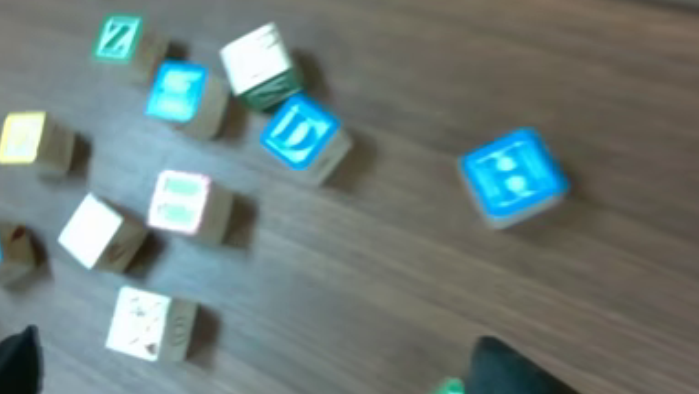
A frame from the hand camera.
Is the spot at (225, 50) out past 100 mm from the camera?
Yes.

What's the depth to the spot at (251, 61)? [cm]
29.7 cm.

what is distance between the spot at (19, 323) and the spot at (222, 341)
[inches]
5.2 in.

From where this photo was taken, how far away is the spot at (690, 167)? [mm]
274 mm.

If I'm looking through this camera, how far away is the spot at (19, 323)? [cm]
32.8 cm.

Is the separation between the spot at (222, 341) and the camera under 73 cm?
Yes.

